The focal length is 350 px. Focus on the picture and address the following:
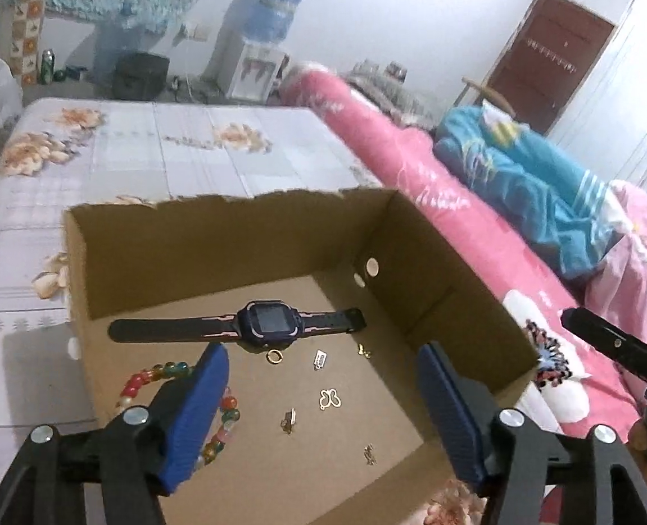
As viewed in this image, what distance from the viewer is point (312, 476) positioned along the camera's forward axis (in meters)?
0.22

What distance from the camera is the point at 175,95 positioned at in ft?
5.12

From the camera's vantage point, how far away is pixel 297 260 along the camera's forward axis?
0.34 meters

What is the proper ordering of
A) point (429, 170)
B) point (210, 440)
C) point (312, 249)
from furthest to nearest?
point (429, 170) → point (312, 249) → point (210, 440)

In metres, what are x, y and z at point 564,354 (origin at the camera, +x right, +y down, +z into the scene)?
(0.366, 0.139, 0.418)

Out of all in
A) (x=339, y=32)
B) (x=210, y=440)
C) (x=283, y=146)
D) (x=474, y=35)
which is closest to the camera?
(x=210, y=440)

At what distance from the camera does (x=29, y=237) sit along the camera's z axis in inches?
9.61

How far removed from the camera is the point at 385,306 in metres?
0.38

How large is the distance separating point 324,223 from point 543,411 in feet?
1.16

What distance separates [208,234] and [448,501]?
0.31 meters

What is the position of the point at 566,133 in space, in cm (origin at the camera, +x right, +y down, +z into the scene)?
(188.3, -100.2, 205.7)

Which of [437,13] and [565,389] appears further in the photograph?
[437,13]

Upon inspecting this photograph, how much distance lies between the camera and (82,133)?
0.38 metres

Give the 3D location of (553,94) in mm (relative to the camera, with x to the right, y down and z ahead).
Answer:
(1854, -1358, 2086)

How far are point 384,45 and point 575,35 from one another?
66.95 inches

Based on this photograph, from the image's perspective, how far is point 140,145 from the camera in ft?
1.37

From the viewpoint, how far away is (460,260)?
0.977ft

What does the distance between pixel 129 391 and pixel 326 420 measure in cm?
15.5

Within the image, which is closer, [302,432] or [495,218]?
[302,432]

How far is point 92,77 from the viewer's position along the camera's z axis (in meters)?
1.35

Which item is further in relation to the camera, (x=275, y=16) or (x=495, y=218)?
(x=275, y=16)

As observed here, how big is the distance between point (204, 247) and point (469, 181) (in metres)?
0.66
